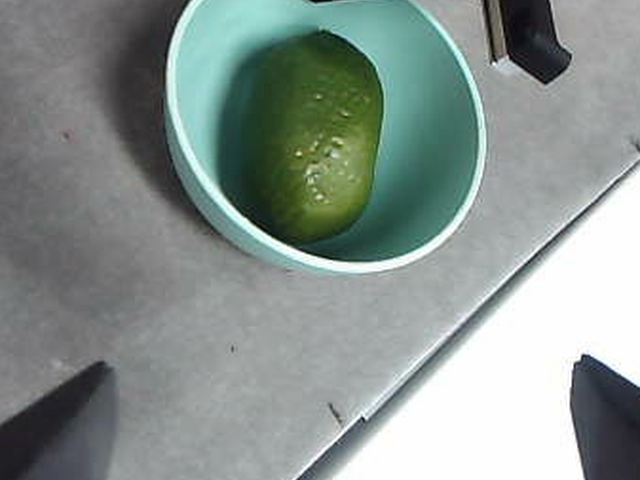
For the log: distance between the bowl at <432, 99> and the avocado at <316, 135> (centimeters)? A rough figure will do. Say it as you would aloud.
Six centimetres.
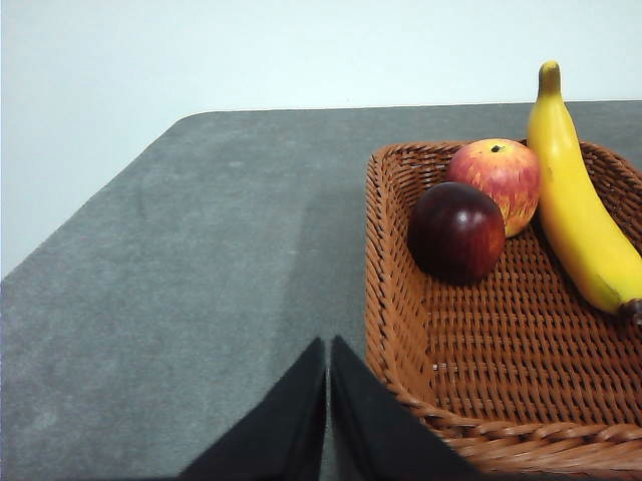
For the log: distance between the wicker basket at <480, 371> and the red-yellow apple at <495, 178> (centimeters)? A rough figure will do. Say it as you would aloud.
Fourteen centimetres.
